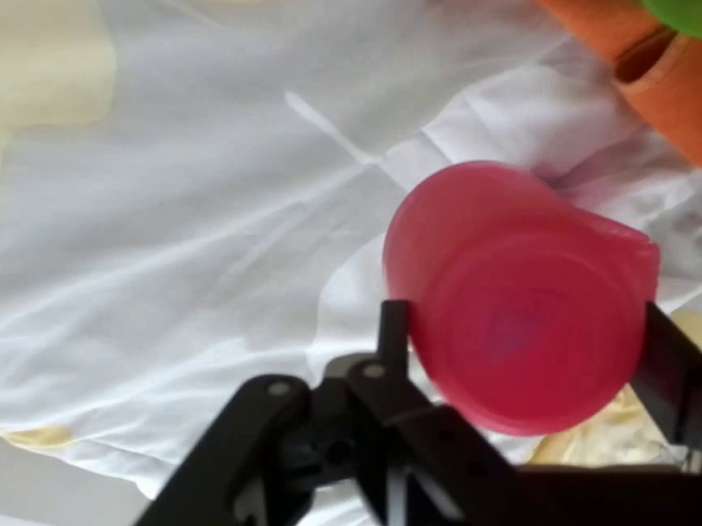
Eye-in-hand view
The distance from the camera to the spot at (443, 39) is 0.27 meters.
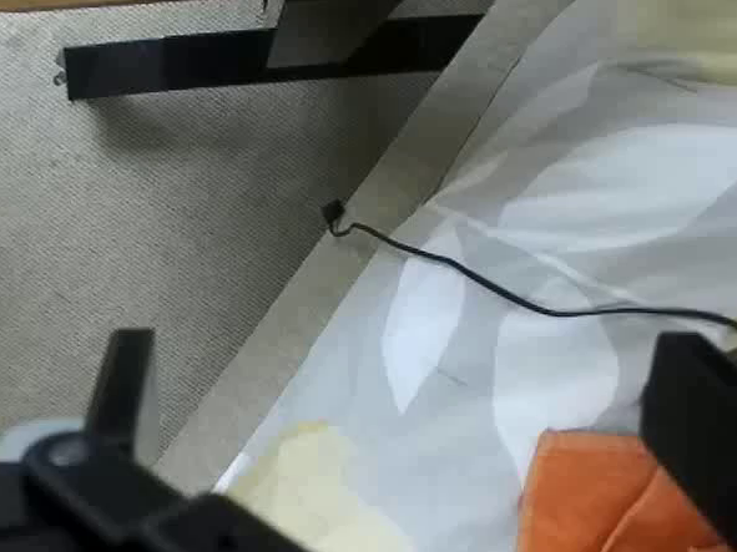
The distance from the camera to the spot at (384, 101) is 1.33 meters.
